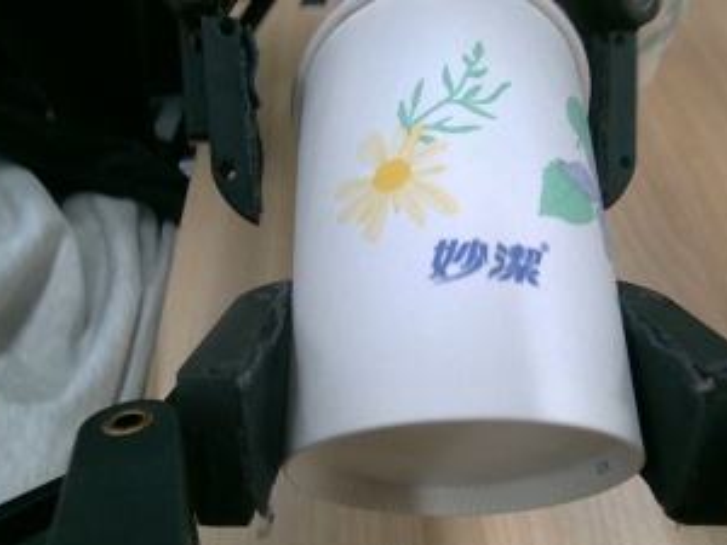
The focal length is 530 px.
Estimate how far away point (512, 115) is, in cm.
8.2
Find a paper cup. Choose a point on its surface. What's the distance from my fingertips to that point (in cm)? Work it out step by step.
Where the fingertips would meet: pixel (445, 320), depth: about 11.2 cm
Paper cup: pixel (464, 408), depth: about 6.4 cm
Ahead = object depth - fingertip depth = 6.4 - 11.2 = -4.8 cm
Right of the fingertips: about -0.1 cm
Down from the fingertips: about 0.8 cm
Total distance = sqrt(ahead^2 + right^2 + down^2) = sqrt((-4.8)^2 + (-0.1)^2 + 0.8^2) = 4.9 cm
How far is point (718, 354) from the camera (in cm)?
6.9
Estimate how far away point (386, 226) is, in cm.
7.6
